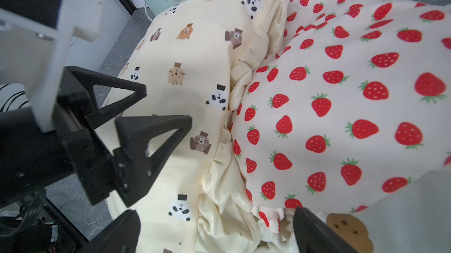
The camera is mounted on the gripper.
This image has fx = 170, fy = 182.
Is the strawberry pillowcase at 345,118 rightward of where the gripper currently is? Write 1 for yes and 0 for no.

1

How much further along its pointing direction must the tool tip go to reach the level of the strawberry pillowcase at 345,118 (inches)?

The strawberry pillowcase at 345,118: 2.8 in.

